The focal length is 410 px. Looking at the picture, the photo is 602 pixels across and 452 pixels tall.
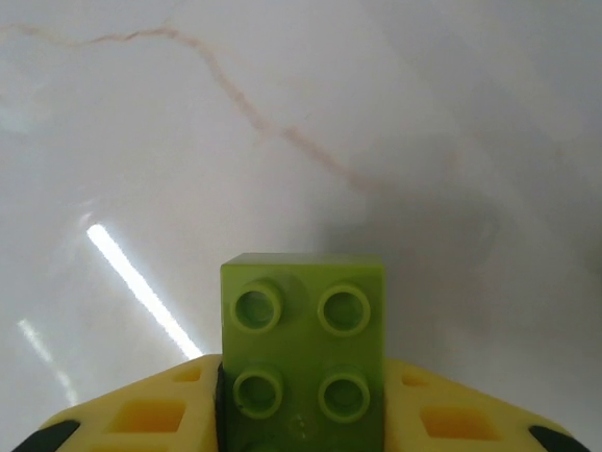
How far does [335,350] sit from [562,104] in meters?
0.08

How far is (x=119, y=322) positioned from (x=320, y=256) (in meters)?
0.08

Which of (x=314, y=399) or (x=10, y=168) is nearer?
(x=314, y=399)

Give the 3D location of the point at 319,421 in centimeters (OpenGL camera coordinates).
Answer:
(0.3, -3.6, -7.5)

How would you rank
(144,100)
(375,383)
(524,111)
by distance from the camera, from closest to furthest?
(375,383)
(524,111)
(144,100)

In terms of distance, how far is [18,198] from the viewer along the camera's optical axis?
0.13 metres

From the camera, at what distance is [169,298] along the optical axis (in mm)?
126

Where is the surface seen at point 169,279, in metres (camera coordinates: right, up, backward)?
(-0.041, -0.017, -0.125)

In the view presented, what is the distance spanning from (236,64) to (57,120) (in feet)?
0.20

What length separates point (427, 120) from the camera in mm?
103

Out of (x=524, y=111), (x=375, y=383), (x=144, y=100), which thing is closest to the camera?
(x=375, y=383)

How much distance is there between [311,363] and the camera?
0.07 meters

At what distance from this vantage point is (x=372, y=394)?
73 millimetres

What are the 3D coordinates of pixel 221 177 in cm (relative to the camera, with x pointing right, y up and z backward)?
(-2.3, 1.4, -11.7)

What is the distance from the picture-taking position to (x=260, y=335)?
0.08 metres

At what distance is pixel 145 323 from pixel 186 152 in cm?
5.6

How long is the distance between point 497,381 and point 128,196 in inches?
4.62

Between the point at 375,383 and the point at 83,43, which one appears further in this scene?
the point at 83,43

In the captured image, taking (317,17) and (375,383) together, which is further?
(317,17)

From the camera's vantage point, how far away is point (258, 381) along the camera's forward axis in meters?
0.08

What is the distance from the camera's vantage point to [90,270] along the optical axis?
0.13 m

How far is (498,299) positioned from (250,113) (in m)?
0.08

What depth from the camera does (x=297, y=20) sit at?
0.352 feet
